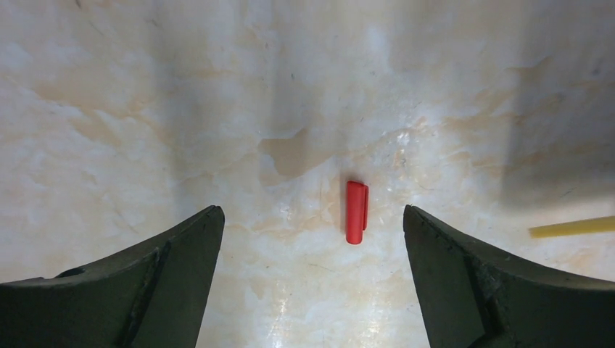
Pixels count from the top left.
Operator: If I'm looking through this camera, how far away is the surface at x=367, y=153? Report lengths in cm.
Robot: 19.4 cm.
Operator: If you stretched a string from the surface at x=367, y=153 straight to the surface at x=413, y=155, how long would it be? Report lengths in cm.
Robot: 2.9 cm.
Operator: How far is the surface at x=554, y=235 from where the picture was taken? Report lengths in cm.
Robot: 22.3 cm.
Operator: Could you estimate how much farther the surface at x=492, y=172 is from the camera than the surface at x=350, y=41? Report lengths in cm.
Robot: 3.3 cm.
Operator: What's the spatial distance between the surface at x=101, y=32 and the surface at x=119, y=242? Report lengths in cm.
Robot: 12.7 cm.
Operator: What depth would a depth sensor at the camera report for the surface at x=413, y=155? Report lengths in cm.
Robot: 19.6 cm.
